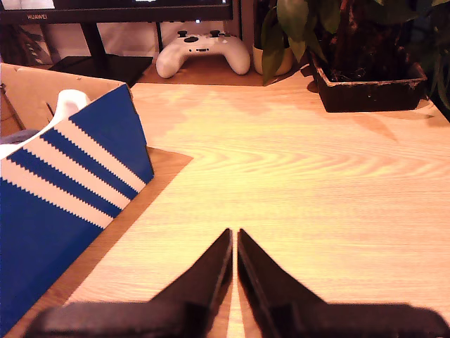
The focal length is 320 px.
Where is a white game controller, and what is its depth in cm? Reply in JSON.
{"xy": [221, 44], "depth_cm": 53.9}
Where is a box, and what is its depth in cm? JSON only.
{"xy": [72, 176], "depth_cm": 25.1}
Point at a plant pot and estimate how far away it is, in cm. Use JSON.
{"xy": [397, 94], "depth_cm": 40.6}
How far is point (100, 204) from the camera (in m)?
0.287
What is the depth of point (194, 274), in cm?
9.2
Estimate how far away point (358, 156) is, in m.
0.356
